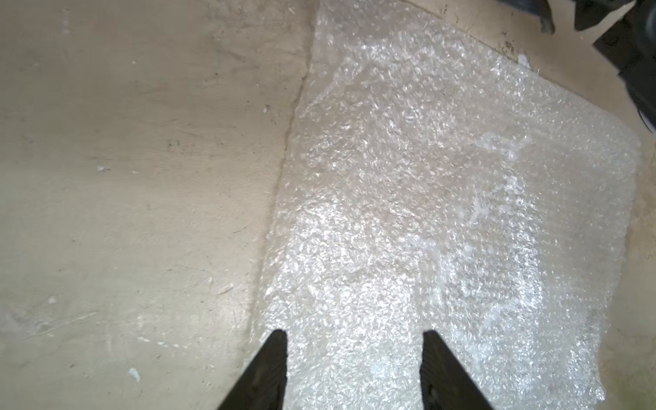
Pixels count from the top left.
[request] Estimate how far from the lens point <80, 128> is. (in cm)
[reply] It's about 16.6 cm away.
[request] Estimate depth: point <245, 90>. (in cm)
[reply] 18.5 cm, roughly.
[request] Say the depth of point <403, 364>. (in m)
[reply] The camera is 0.250 m from point <403, 364>.
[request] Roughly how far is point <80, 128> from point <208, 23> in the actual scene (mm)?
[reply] It comes to 87 mm.
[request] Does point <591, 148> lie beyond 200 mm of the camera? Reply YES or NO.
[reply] YES
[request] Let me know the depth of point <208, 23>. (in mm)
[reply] It's 173 mm away.
